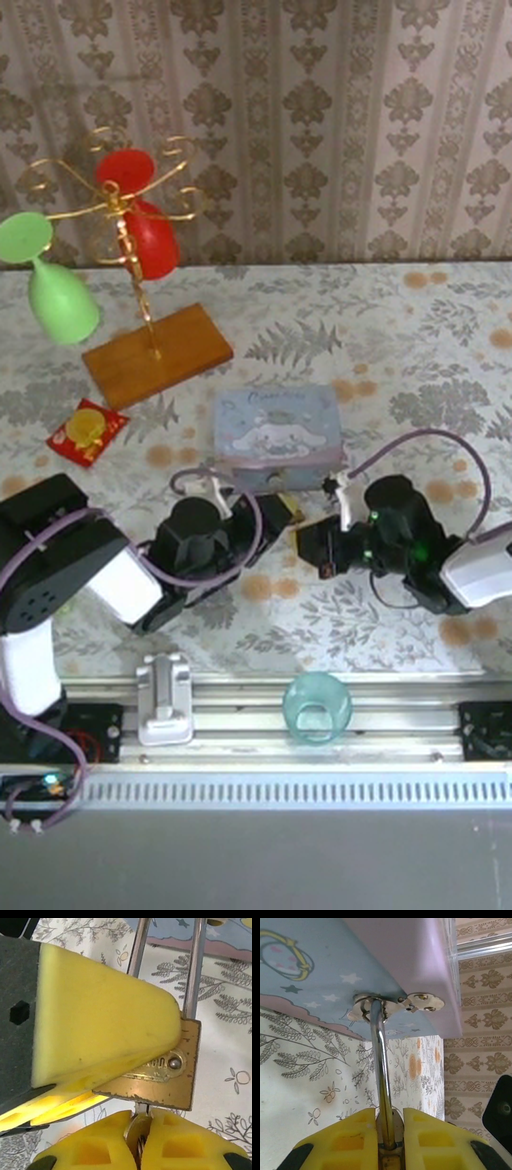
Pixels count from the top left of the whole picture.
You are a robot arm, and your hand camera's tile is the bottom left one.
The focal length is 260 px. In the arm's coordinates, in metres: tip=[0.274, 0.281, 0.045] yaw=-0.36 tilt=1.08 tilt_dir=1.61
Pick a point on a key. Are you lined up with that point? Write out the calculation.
Key: at (139, 1113)
Spot straight below the gripper: (139, 1125)
Error right in the picture: about 0.008 m
Error up in the picture: about 0.002 m
Picture right, in the arm's axes = (cos(yaw), sin(yaw)) = (cos(-0.36), sin(-0.36)) = (0.936, -0.352)
Picture up, in the arm's axes = (-sin(yaw), cos(yaw)) = (0.352, 0.936)
Move = error right * picture right + error up * picture up = 0.008 * (0.936, -0.352) + 0.002 * (0.352, 0.936) = (0.008, -0.001) m
Target = tip + move = (0.274, 0.281) + (0.008, -0.001) = (0.282, 0.280) m
Distance to move = sqrt(0.008^2 + (-0.001)^2) = 0.008 m
Lined up (within 0.02 m)? 0.008 < 0.02, so yes
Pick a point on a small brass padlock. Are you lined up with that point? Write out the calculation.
Small brass padlock: at (180, 1067)
Spot straight below the gripper: (139, 1125)
Error right in the picture: about 0.027 m
Error up in the picture: about 0.009 m
Picture right, in the arm's axes = (cos(yaw), sin(yaw)) = (cos(-0.36), sin(-0.36)) = (0.936, -0.352)
Picture up, in the arm's axes = (-sin(yaw), cos(yaw)) = (0.352, 0.936)
Move = error right * picture right + error up * picture up = 0.027 * (0.936, -0.352) + 0.009 * (0.352, 0.936) = (0.028, -0.001) m
Target = tip + move = (0.274, 0.281) + (0.028, -0.001) = (0.302, 0.280) m
Distance to move = sqrt(0.028^2 + (-0.001)^2) = 0.028 m
Lined up (within 0.02 m)? 0.028 >= 0.02, so no
